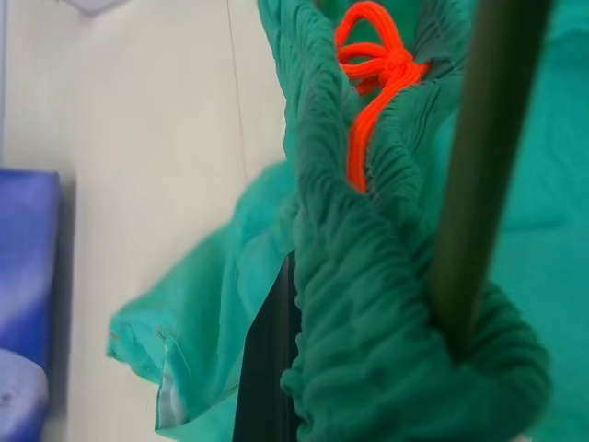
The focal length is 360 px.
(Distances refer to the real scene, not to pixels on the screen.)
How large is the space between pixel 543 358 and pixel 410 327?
25mm

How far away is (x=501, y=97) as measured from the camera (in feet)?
0.164

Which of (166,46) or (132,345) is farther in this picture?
(166,46)

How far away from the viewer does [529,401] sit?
0.059m

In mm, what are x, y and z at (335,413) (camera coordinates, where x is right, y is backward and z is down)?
(7, -60, 32)

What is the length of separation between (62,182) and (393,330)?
415mm

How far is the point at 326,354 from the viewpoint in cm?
6.4

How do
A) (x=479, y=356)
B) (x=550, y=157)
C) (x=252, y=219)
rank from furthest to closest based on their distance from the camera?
(x=252, y=219)
(x=550, y=157)
(x=479, y=356)

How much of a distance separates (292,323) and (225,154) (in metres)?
0.207

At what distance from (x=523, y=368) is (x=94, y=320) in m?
0.346

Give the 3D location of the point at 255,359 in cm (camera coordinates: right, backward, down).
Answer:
(-0.7, -6.8, 2.6)

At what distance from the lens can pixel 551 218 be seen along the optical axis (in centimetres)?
14.6

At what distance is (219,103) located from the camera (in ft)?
0.881

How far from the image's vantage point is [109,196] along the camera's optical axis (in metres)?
0.332

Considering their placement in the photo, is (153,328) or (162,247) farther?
(162,247)

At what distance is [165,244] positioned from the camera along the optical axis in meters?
0.282

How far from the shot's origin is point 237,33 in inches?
10.63
